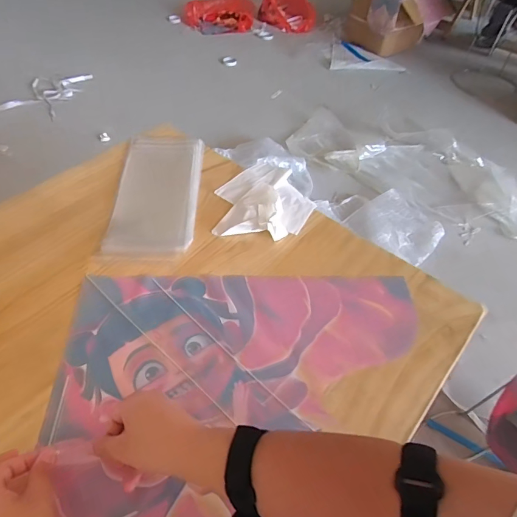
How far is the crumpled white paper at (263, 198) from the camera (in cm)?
77.8
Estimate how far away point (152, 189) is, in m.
0.766
